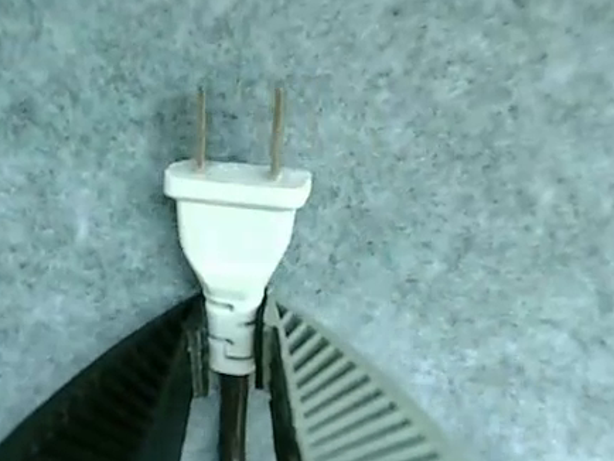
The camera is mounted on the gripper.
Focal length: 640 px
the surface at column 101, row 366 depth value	3.9 in
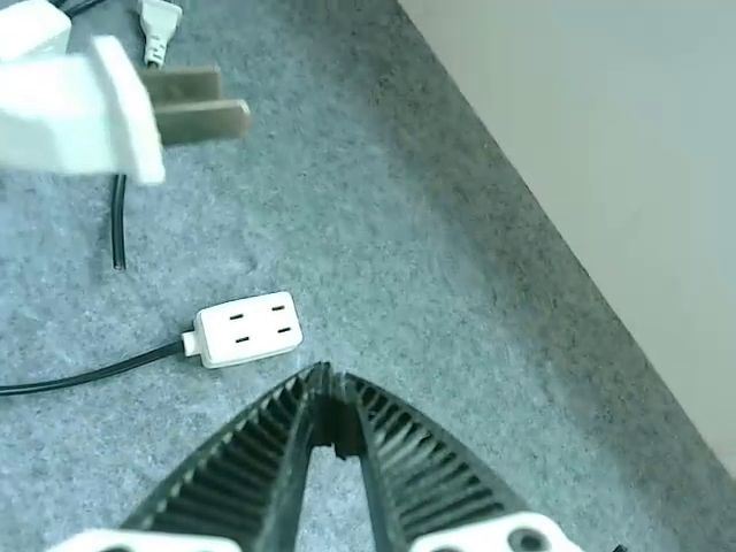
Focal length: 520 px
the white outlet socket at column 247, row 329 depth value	10.2 in
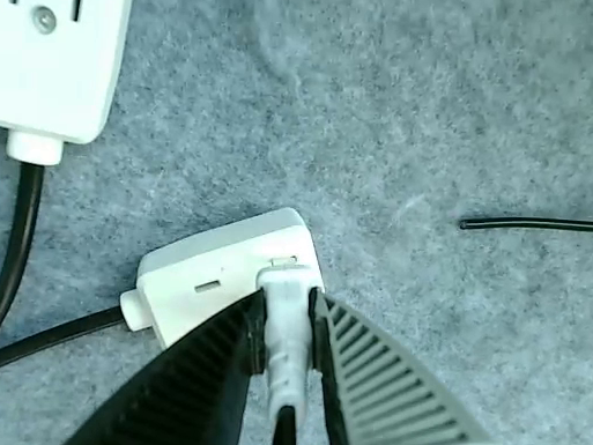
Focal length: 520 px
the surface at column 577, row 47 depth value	6.3 in
